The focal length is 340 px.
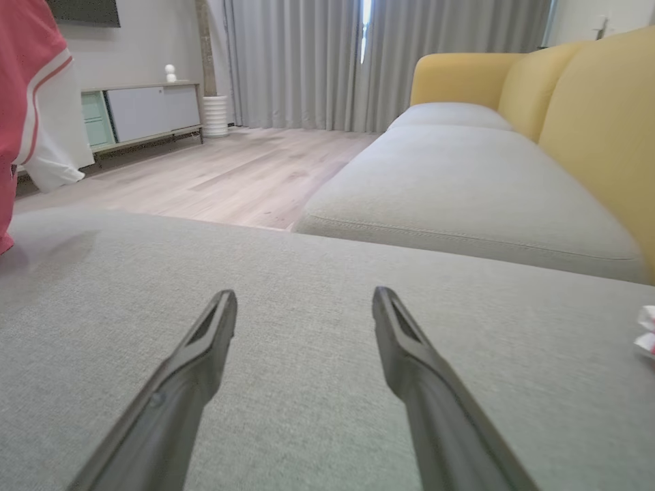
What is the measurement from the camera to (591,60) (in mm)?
1027

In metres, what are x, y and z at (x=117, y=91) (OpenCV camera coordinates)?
(-1.350, -0.998, 2.111)

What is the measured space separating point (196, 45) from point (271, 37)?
2.550 ft

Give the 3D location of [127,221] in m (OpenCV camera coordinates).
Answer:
(-0.277, -0.033, 0.445)

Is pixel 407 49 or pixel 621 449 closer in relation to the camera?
pixel 621 449

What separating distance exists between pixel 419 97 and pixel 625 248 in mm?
2412

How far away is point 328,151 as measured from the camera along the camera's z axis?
273.1 centimetres

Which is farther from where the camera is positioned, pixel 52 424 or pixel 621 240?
pixel 621 240

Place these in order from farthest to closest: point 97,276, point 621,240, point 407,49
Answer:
point 407,49 → point 621,240 → point 97,276

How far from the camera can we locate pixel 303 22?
3.428m

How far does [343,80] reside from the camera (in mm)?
3537

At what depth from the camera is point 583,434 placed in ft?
0.593

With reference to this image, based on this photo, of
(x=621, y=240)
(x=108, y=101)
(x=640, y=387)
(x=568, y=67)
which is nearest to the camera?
(x=640, y=387)

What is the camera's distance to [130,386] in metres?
0.193

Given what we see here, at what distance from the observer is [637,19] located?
1410 millimetres

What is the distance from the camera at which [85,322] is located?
24.4 cm

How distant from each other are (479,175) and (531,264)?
0.267 meters

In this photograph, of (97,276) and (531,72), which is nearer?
(97,276)

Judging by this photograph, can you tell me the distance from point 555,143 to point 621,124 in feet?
1.404

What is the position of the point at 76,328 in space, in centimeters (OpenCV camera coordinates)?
(-19.4, 6.4, 23.8)

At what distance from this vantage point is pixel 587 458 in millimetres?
168

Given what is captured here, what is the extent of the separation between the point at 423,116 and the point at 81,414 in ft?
6.184

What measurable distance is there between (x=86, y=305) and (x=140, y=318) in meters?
0.059
